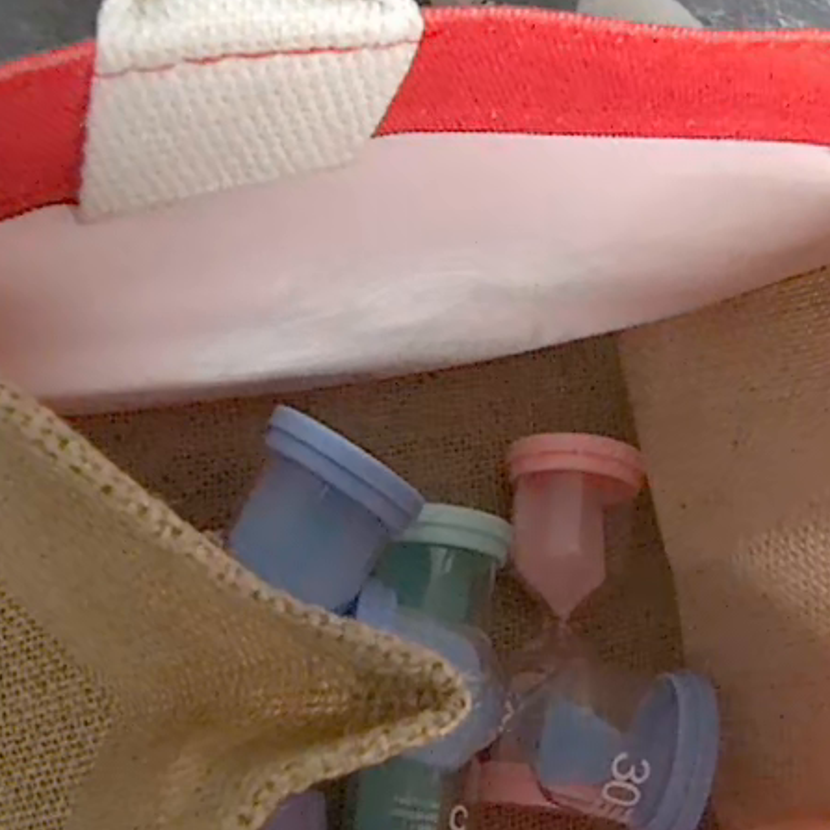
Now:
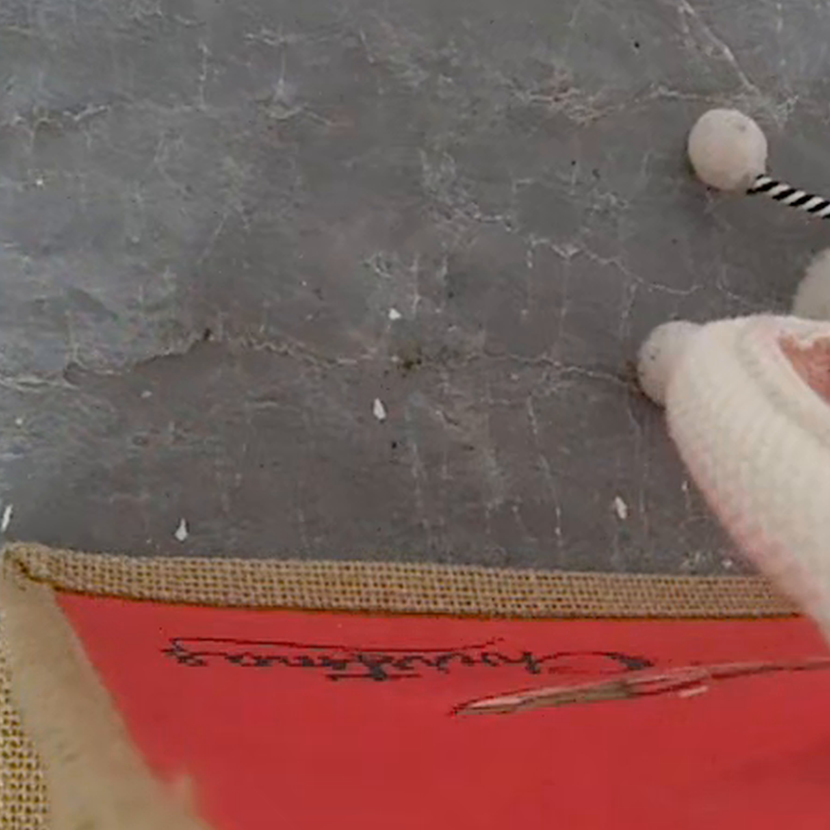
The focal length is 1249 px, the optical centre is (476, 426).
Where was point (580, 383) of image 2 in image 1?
hidden
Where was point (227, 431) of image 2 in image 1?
hidden
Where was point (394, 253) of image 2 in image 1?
hidden
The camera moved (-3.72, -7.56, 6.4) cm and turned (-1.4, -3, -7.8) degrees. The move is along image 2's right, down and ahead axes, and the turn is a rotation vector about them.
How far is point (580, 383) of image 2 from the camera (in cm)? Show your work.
Same point in image 1: hidden, so can't triangulate
Depth by eye ~ 34.0 cm
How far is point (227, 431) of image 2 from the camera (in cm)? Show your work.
Same point in image 1: hidden, so can't triangulate
Depth by eye ~ 30.4 cm
